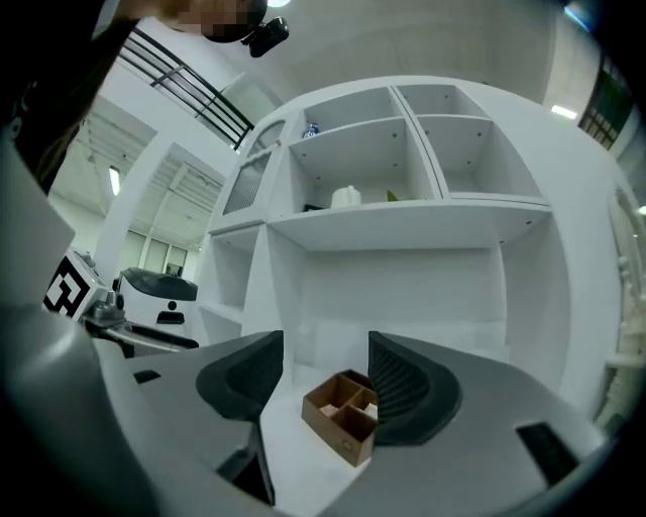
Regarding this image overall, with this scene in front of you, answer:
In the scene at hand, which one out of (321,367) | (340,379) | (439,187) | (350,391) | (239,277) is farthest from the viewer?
(239,277)

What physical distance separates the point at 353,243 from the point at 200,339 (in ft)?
2.045

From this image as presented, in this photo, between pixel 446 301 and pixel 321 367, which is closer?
pixel 446 301

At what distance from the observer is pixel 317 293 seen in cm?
58.3

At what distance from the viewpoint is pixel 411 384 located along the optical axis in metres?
0.050

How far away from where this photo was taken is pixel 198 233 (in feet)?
12.027

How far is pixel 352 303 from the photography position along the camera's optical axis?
0.515 m

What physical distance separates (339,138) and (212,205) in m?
3.071

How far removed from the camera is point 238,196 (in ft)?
1.553

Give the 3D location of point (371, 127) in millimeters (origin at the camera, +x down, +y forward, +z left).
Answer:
(-391, 367, -145)

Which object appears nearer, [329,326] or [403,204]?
[403,204]

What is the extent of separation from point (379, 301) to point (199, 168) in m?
2.252

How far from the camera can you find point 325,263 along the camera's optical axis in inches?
23.63

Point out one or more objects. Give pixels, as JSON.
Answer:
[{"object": "brown divided box", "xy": [344, 412]}]

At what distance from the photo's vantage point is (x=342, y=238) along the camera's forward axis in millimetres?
438

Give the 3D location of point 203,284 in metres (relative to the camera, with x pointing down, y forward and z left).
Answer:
(0.093, 0.445, 0.417)

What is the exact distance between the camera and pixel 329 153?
19.06 inches

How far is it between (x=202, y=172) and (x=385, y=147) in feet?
6.856
